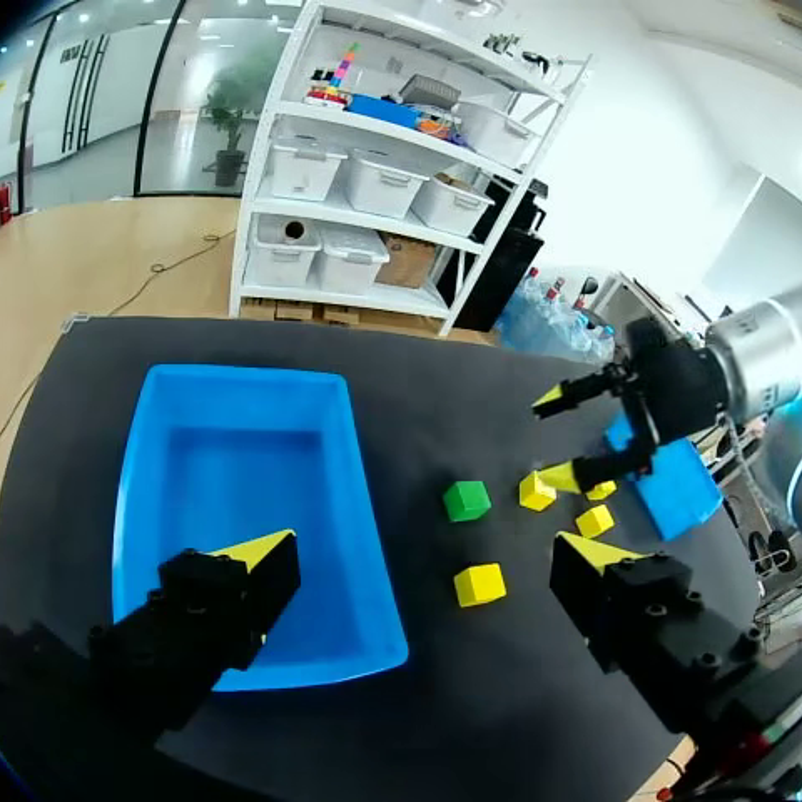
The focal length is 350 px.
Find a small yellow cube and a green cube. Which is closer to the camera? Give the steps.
Small yellow cube: pixel (535, 493), depth: about 35.5 cm
Green cube: pixel (465, 500), depth: about 31.3 cm
Comparison: 31.3 < 35.5
Answer: green cube
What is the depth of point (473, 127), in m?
1.149
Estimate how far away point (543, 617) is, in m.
0.283
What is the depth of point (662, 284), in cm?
273.3
